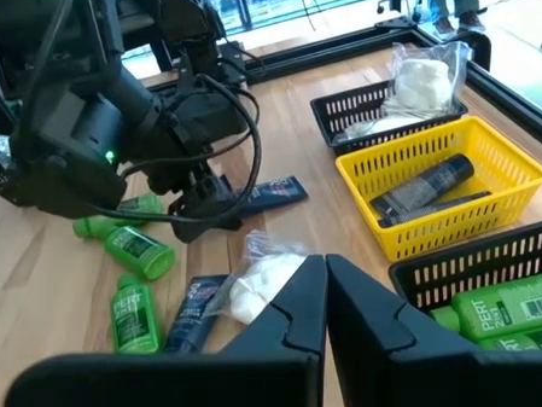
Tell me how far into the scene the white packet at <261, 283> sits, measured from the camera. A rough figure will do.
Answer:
324 millimeters
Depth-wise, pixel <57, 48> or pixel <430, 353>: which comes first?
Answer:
pixel <430, 353>
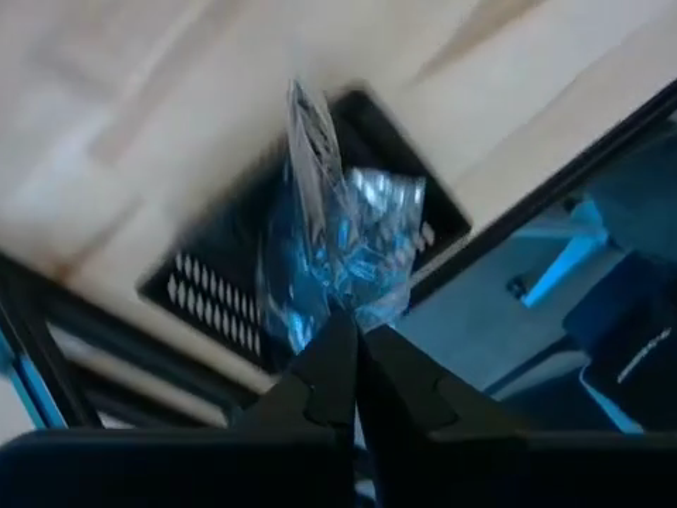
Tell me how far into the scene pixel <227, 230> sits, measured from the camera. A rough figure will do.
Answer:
282 millimeters
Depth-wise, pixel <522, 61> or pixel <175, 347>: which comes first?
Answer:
pixel <522, 61>
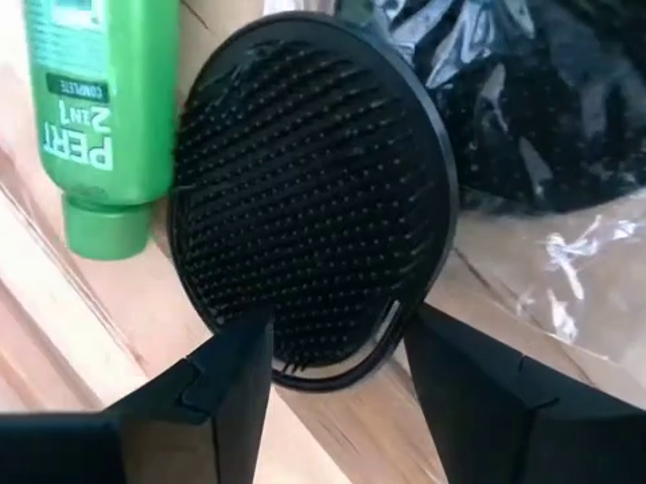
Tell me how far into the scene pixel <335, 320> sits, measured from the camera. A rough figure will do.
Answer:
97 millimeters
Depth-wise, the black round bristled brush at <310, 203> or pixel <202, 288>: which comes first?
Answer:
the black round bristled brush at <310, 203>
